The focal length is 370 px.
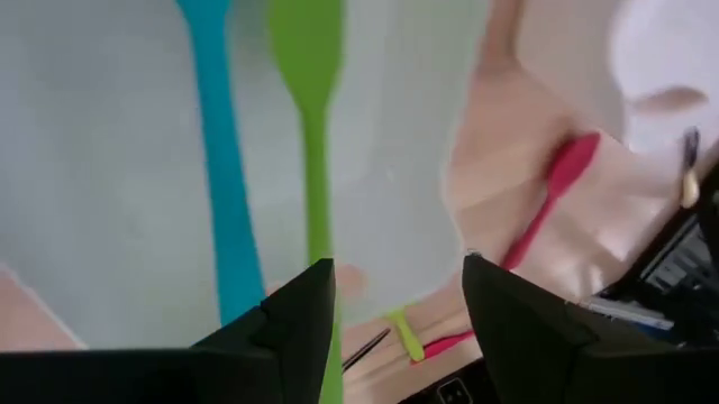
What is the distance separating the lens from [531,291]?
0.262 feet

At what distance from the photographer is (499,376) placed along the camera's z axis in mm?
84

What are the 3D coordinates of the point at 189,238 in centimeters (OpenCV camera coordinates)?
(-9.3, 1.7, 19.5)

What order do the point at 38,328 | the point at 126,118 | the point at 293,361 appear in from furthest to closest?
the point at 38,328 → the point at 126,118 → the point at 293,361

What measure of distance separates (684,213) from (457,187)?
0.511 meters

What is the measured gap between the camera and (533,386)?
70mm

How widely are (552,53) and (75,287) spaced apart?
270mm

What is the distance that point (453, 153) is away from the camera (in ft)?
0.791

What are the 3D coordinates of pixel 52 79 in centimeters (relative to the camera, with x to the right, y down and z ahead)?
(-10.6, -4.3, 12.3)

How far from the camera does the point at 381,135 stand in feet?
0.651

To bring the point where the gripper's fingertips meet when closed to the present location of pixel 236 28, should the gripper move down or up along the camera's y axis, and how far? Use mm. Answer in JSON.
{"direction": "up", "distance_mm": 86}

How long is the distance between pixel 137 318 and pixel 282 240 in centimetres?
9.9

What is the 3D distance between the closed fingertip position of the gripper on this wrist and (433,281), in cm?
6.2

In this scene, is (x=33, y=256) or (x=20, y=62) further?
(x=33, y=256)

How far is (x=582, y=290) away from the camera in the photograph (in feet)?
2.114

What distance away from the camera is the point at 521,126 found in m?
0.253

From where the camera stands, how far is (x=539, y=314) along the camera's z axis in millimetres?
68

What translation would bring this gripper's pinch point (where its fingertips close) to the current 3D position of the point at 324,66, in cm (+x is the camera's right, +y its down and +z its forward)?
(-2.2, -6.3, 0.5)

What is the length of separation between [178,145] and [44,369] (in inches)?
5.41

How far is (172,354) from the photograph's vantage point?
0.118ft

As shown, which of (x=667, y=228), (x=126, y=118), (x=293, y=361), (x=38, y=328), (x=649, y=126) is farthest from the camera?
(x=667, y=228)

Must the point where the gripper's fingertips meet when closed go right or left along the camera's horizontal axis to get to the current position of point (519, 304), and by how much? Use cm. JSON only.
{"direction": "right", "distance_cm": 2.2}

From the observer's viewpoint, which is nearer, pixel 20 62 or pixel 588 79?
pixel 20 62

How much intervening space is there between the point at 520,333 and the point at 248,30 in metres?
0.136

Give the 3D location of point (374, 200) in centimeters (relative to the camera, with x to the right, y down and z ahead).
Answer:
(0.7, -0.3, 21.3)

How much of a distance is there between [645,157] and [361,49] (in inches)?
14.50

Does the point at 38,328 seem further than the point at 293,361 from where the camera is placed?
Yes
